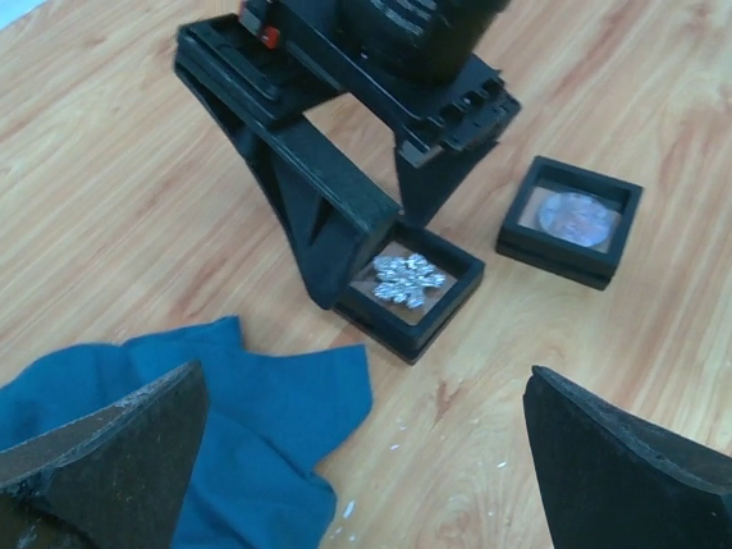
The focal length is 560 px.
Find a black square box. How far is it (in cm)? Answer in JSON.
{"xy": [585, 261], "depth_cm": 31.4}
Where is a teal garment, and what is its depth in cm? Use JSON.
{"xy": [291, 402], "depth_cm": 29.0}
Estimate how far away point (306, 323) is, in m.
0.322
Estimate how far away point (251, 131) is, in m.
0.209
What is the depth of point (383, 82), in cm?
19.9
